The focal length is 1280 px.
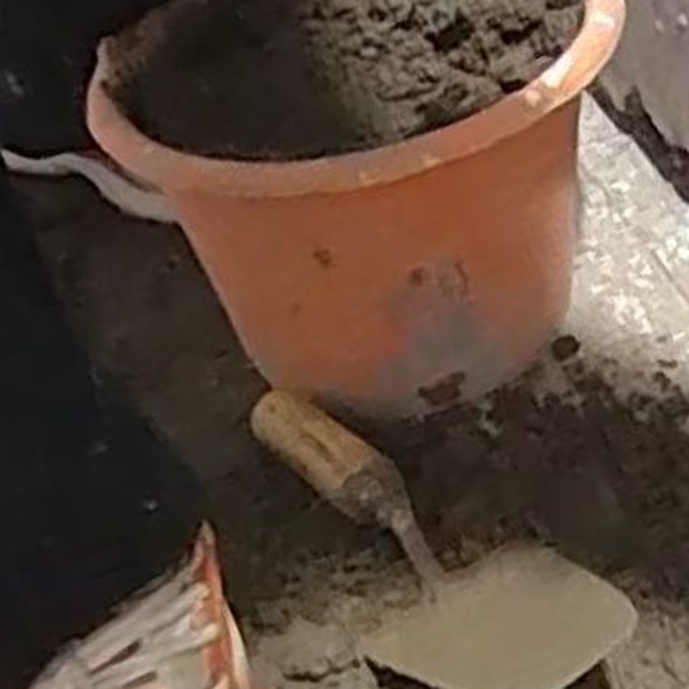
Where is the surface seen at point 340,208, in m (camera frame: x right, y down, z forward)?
(-0.002, -0.061, 0.572)

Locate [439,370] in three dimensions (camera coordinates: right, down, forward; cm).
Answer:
(5.0, 1.3, 67.2)

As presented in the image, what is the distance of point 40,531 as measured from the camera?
0.386 meters

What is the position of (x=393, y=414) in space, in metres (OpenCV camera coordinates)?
(0.027, 0.038, 0.699)

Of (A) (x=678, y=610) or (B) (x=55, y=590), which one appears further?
(A) (x=678, y=610)

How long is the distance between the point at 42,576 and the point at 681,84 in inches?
19.69

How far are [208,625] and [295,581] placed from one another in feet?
0.444

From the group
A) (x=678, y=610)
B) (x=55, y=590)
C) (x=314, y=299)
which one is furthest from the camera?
(x=314, y=299)

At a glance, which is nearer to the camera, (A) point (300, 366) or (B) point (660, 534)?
(B) point (660, 534)

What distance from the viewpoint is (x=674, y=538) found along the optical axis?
580 mm

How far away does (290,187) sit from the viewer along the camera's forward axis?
1.868 feet

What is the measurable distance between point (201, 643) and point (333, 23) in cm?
41.8

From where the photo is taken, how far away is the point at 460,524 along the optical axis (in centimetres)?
60.2

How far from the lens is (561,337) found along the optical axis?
2.368 feet

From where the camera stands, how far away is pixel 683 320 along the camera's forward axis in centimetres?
71.2

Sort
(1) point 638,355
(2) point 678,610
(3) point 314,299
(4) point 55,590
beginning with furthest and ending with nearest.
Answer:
(1) point 638,355 > (3) point 314,299 > (2) point 678,610 > (4) point 55,590

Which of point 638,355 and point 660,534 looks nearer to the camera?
point 660,534

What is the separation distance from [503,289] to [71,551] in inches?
12.66

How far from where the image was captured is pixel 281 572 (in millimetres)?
611

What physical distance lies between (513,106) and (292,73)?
0.205m

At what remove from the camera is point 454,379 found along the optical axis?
0.676 m

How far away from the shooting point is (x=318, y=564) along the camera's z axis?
0.607 metres

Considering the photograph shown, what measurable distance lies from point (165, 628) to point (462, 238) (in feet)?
0.793
